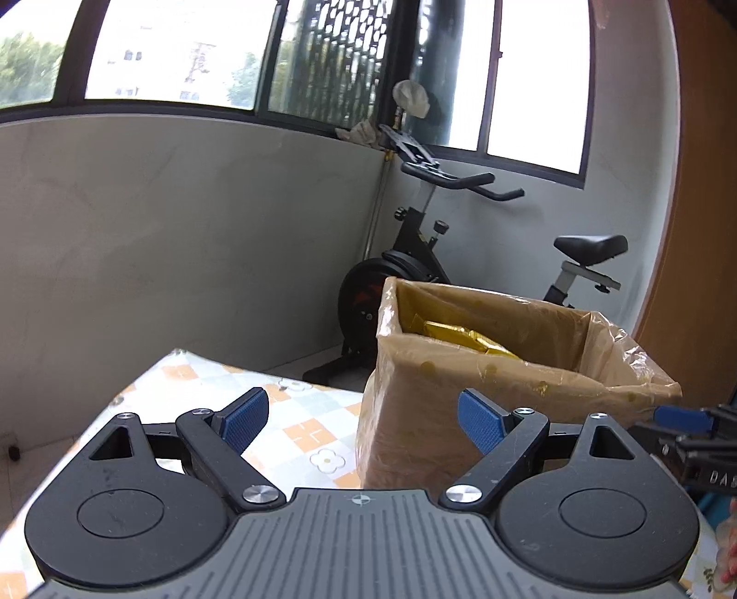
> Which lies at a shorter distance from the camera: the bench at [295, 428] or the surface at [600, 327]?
the surface at [600, 327]
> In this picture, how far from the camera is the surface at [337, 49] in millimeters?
1350 mm
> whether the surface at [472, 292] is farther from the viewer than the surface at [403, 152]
no
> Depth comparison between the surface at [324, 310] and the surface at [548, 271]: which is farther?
the surface at [324, 310]
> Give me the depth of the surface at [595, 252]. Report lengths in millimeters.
794 mm
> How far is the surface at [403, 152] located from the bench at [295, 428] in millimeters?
980 mm
